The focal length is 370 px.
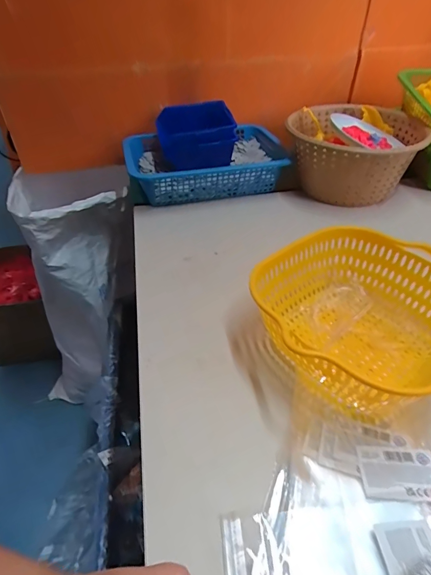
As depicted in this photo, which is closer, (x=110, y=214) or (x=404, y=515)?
(x=404, y=515)

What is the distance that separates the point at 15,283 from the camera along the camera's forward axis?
1.205 meters

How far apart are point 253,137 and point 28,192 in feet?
1.553

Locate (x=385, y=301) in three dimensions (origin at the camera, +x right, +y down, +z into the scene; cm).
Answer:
(19.7, 1.5, 43.4)

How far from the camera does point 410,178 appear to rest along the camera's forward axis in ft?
2.320

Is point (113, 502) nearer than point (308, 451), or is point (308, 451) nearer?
point (308, 451)

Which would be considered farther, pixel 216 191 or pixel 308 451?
pixel 216 191

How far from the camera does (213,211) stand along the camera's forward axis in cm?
62.6

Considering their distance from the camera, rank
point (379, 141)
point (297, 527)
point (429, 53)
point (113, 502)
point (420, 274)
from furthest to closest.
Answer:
1. point (429, 53)
2. point (379, 141)
3. point (113, 502)
4. point (420, 274)
5. point (297, 527)

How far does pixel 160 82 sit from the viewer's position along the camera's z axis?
29.29 inches

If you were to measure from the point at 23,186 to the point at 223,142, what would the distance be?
1.342 ft

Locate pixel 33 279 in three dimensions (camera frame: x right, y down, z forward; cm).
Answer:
(-59.6, -2.7, 120.9)

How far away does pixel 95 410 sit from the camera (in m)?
0.949

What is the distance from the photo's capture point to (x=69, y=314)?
95.9 cm

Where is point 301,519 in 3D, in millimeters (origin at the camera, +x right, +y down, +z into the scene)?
(64, 171, 282)

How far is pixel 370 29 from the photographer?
70.4 cm

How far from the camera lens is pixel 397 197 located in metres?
0.640

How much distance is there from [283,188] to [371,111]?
221 millimetres

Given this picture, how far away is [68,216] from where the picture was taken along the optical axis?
27.69 inches

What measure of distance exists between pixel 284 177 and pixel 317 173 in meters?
0.075

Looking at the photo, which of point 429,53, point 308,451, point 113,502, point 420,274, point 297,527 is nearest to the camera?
point 297,527

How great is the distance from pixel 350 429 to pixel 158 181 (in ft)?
1.462

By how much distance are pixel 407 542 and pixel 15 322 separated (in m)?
1.145
